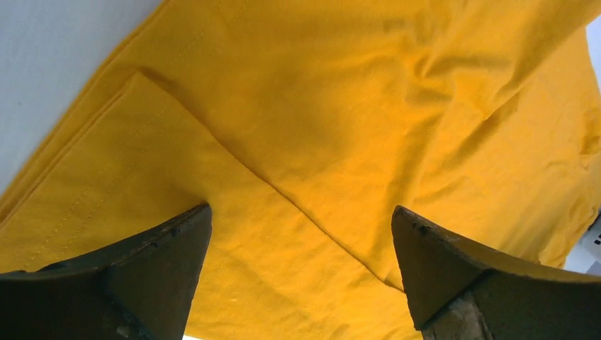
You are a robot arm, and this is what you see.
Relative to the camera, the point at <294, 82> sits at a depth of 14.3 centimeters.
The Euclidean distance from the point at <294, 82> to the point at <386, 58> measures 5.5 centimeters.
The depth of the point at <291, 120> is 15.1 centimeters.
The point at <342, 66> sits 15.1 centimeters from the camera.
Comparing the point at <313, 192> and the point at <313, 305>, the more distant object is the point at <313, 305>.
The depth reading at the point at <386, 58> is 16.1 centimeters.
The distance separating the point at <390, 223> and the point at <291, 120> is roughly 11.8 centimeters.
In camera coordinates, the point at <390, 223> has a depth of 22.3 centimeters.
